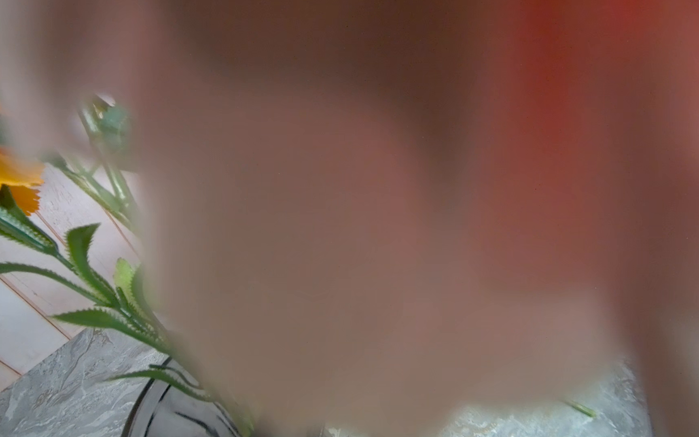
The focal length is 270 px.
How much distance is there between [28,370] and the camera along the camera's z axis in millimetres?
371

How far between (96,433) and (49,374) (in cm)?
14.9

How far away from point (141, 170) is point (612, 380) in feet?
1.504

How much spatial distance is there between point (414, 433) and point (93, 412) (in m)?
0.456

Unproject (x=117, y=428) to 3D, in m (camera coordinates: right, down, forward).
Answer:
(-0.283, 0.239, 0.303)

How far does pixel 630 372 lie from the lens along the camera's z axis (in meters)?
0.315

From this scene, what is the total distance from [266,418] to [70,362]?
0.522 metres

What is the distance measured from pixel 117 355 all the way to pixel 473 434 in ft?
1.588

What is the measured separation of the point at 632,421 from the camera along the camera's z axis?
0.284 metres

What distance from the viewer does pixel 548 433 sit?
0.279m

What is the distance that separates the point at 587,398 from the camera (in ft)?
0.987

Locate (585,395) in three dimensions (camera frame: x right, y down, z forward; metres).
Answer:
(0.252, 0.178, 0.303)

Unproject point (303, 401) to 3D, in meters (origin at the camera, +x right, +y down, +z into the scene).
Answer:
(-0.014, 0.050, 0.077)

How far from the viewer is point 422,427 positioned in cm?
7.9

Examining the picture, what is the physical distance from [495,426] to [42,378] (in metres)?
0.602

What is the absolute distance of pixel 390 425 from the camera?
0.067 meters

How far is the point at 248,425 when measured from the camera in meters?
0.092

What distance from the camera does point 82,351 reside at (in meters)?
0.385
